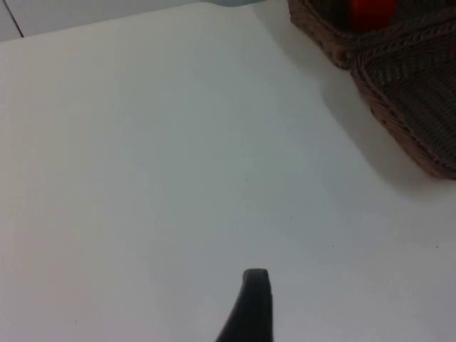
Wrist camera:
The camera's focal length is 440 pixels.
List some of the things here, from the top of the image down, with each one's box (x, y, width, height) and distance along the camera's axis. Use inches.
- brown wicker basket: [288, 0, 168, 69]; 20.9 in
- red object: [348, 0, 47, 32]; 22.9 in
- brown wicker basket: [351, 20, 105, 159]; 21.8 in

